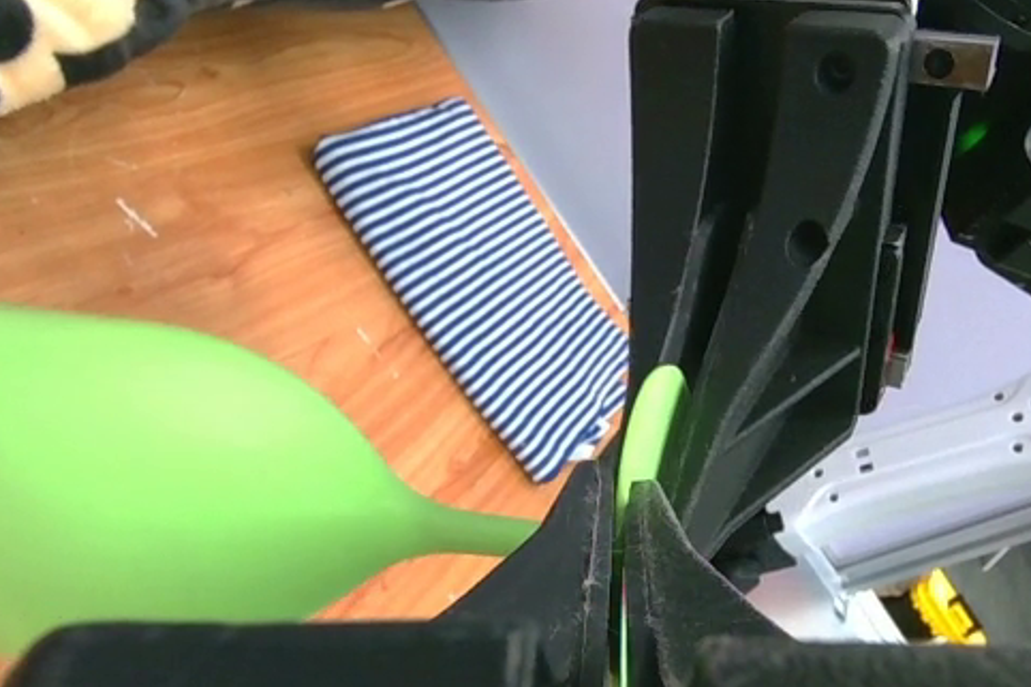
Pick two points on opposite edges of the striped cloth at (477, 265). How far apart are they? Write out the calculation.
Actual size ≈ 28.8 cm
Opposite edges: (381, 123), (597, 442)
Size in pixels = √((597 - 381)² + (442 - 123)²) = 385 px
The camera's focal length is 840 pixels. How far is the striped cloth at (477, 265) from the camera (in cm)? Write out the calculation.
Distance from the camera = focal length × actual size / size in pixels = 840 × 28.8 / 385 = 62.8 cm
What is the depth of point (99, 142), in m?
0.45
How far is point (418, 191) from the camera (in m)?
0.62
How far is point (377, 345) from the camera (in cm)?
54.3
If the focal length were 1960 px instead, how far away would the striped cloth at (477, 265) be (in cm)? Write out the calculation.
Distance from the camera = focal length × actual size / size in pixels = 1960 × 28.8 / 385 = 146.6 cm
